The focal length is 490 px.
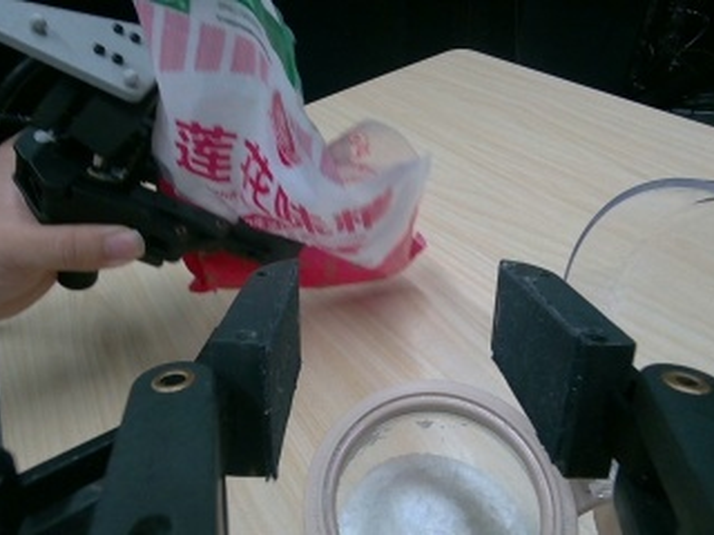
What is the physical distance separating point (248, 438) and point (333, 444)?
9.1 cm

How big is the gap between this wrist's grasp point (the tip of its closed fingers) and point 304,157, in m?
0.124

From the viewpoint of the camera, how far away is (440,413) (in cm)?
16.8

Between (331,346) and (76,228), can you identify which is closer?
(76,228)

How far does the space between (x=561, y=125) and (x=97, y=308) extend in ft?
1.440

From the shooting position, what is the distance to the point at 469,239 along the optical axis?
14.27 inches

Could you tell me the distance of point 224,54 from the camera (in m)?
0.187

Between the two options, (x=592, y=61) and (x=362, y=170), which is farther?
(x=592, y=61)

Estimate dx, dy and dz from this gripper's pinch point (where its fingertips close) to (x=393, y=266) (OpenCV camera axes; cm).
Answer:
(1.3, -0.7, 17.7)

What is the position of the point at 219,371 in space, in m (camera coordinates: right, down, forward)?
(-0.020, 0.015, 0.070)

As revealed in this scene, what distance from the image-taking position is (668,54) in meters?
1.627

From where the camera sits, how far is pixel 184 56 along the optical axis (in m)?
0.186

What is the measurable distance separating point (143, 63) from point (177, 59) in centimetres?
2.0

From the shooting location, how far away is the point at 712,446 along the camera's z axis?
5.5 cm

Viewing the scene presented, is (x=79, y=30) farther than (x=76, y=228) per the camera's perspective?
No

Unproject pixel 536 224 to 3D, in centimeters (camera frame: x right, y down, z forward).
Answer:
(13.6, -3.3, 36.7)

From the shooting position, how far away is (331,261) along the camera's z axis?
11.03 inches

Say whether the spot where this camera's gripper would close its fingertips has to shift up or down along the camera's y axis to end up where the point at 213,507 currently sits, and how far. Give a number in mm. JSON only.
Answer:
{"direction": "down", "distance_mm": 17}

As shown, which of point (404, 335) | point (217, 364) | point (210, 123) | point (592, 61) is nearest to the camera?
point (217, 364)

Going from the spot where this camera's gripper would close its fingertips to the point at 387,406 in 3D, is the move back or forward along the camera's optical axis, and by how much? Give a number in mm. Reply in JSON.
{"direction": "forward", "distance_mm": 54}

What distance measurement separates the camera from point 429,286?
1.086ft

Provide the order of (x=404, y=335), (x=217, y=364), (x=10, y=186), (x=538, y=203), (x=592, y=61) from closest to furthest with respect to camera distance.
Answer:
1. (x=217, y=364)
2. (x=10, y=186)
3. (x=404, y=335)
4. (x=538, y=203)
5. (x=592, y=61)

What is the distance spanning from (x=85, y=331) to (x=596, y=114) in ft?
1.613

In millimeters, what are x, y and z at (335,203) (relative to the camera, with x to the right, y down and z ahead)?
(-10, -30, 230)

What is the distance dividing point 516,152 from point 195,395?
1.417ft

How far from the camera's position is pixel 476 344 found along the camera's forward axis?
292 millimetres

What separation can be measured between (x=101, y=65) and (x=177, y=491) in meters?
0.185
